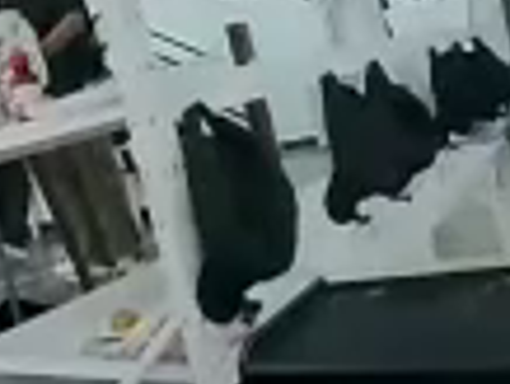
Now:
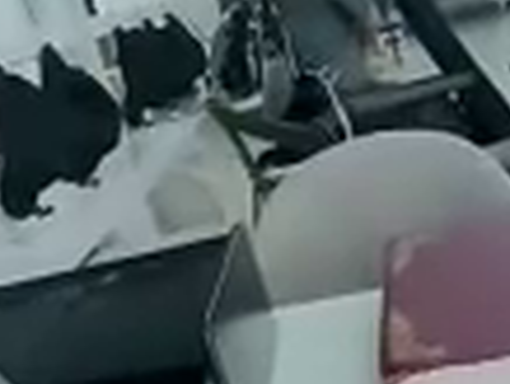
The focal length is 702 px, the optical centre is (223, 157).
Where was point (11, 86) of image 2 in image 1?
[343, 97]
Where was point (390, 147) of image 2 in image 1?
out of view
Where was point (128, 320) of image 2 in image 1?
out of view
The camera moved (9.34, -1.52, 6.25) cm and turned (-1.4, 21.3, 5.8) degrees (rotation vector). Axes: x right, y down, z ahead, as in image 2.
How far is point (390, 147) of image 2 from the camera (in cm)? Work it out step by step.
Same point in image 1: out of view, so can't triangulate
Depth by eye ~ 73.2 cm
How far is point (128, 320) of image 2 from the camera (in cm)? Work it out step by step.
Same point in image 1: out of view, so can't triangulate
Depth by eye ~ 36.6 cm
